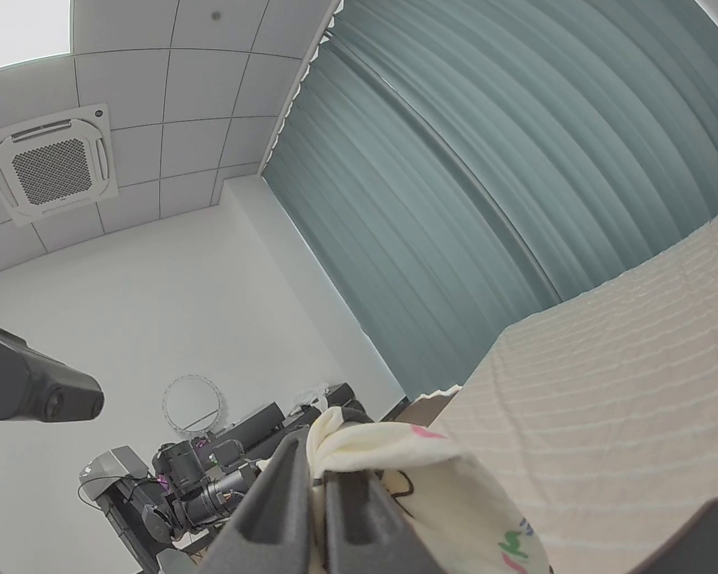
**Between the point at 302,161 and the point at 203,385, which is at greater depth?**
Between the point at 203,385 and the point at 302,161, the one that lies farther from the camera is the point at 302,161.

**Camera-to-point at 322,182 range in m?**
As far as I can tell, the point at 322,182 is 2.48 meters from the camera.

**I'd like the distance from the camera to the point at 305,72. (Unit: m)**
Seen from the camera, the point at 305,72 lies at a depth of 2.11 meters.

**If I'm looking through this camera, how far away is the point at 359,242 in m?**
In camera coordinates, the point at 359,242 has a depth of 2.46 meters.

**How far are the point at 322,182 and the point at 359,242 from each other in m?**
The straight-line distance between the point at 322,182 and the point at 359,242 is 0.64 meters.

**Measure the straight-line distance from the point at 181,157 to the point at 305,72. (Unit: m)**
The point at 305,72 lies at a distance from the point at 181,157 of about 1.34 meters.

